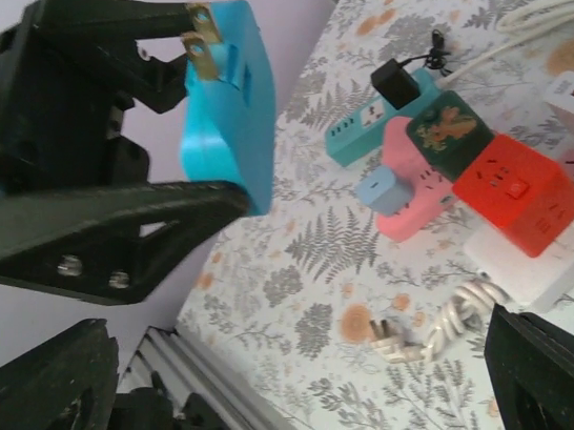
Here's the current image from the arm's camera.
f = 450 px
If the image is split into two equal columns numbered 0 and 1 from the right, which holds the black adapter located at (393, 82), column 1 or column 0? Column 0.
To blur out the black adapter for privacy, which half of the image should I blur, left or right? Right.
